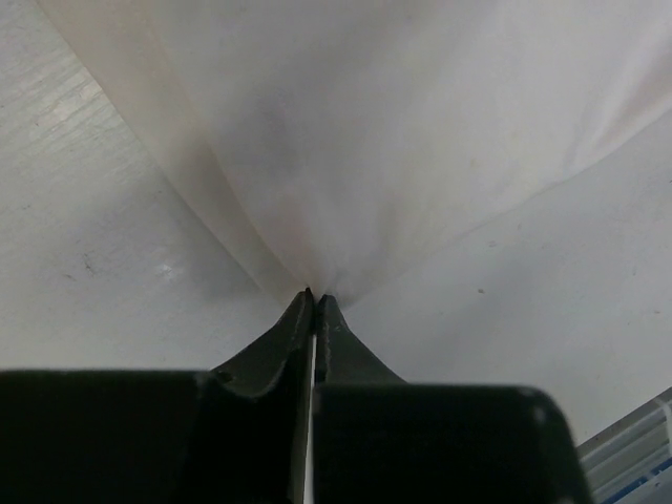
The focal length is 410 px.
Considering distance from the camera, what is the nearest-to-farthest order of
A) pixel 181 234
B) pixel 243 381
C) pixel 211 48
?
pixel 243 381 → pixel 211 48 → pixel 181 234

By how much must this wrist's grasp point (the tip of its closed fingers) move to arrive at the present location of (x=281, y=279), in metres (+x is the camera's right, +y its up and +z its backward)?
(-0.015, 0.008, -0.014)

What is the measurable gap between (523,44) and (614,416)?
248 millimetres

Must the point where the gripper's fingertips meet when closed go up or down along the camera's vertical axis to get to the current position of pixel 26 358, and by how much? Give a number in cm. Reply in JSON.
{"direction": "down", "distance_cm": 2.1}

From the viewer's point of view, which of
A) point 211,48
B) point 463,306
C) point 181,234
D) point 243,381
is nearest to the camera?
point 243,381

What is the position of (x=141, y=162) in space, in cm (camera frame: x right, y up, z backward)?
(-6.3, 3.0, -13.3)

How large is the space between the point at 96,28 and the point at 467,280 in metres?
0.17

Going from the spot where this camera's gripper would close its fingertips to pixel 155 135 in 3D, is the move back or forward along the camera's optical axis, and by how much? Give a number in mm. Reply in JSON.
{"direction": "back", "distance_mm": 19}

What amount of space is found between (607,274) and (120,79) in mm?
233

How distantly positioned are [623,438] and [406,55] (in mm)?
295

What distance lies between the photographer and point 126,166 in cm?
13.2

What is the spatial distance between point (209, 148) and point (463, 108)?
0.09 metres

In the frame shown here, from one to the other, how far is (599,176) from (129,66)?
0.629ft

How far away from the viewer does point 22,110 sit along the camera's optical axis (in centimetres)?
11.9

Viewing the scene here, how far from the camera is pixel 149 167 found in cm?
13.4

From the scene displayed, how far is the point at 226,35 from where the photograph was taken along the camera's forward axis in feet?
0.41

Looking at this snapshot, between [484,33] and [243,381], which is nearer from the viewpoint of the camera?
[243,381]

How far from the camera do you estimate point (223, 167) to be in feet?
0.46

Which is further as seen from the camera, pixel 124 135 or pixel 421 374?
pixel 421 374

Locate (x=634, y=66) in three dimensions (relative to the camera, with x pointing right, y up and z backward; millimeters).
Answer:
(121, 76, -164)

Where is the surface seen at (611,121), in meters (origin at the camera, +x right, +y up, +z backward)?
(0.118, 0.057, -0.172)

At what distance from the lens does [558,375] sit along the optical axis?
0.23m

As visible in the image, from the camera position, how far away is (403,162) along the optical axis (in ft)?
0.51

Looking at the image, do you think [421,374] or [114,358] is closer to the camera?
[114,358]

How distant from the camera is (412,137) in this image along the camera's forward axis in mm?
153

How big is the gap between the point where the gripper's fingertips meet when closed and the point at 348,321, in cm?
3.5

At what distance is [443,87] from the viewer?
0.486 ft
